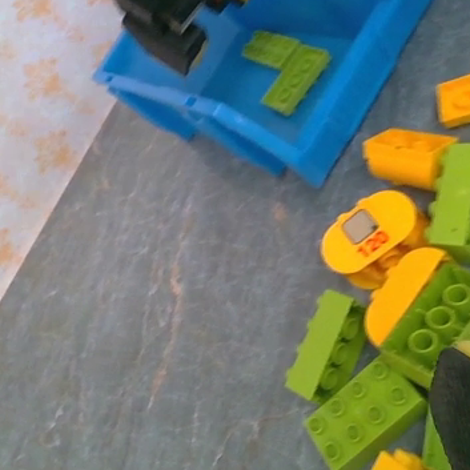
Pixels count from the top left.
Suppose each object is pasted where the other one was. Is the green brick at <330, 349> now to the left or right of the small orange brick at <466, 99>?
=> right
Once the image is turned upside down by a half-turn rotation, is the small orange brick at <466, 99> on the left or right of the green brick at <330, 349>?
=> left
